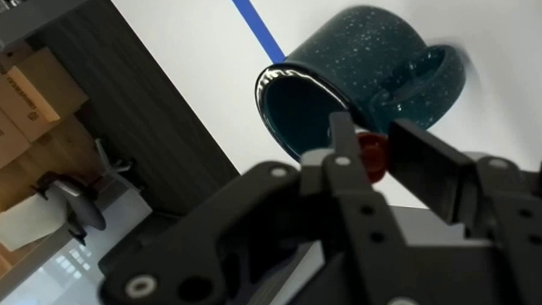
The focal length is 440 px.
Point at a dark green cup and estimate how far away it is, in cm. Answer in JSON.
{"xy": [364, 70], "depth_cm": 28.4}
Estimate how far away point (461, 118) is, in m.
0.34
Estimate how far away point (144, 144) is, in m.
3.58
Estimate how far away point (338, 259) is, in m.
0.09
